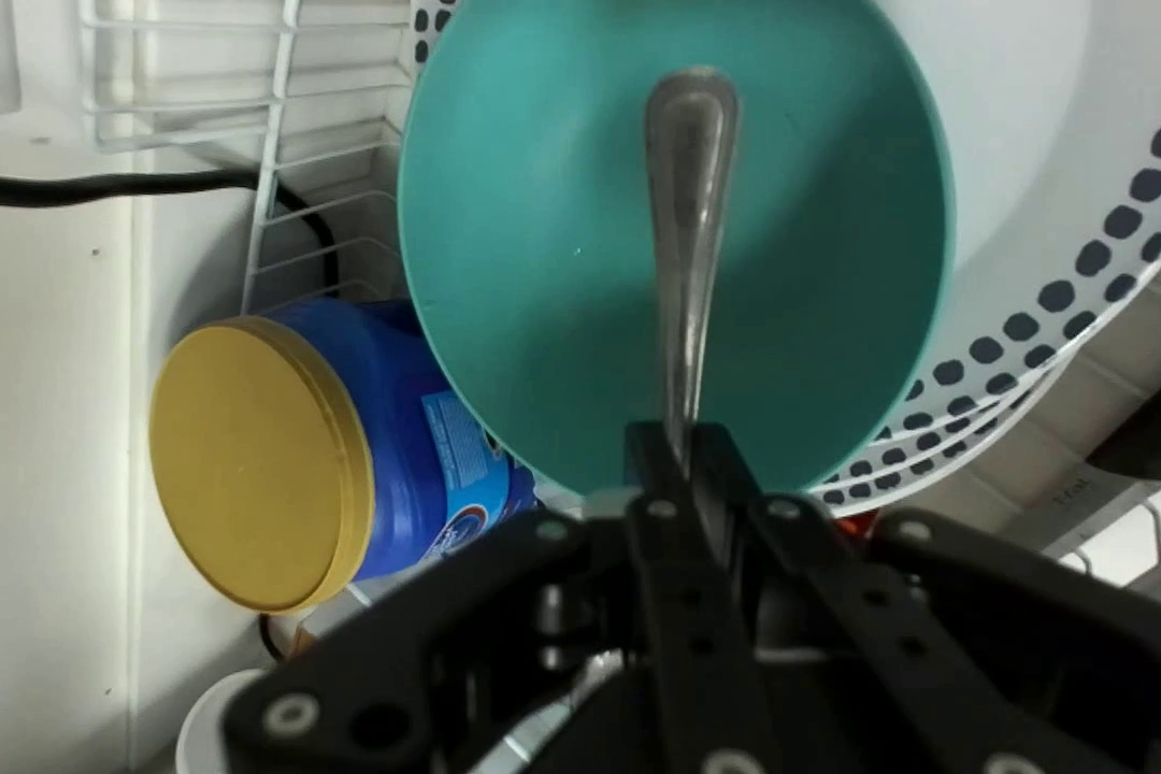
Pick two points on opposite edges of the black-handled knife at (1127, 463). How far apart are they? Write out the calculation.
True size ≈ 2.8 cm
Opposite edges: (1106, 440), (1153, 493)
Apparent size = √((1153 - 1106)² + (493 - 440)²) = 71 px
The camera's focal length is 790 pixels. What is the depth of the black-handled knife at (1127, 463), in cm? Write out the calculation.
Depth = focal length · true size / apparent size = 790 · 2.8 / 71 = 31.2 cm
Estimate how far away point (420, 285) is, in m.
0.286
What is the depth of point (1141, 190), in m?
0.204
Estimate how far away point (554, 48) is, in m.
0.265
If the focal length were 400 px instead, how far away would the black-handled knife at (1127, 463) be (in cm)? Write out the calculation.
Depth = focal length · true size / apparent size = 400 · 2.8 / 71 = 15.8 cm
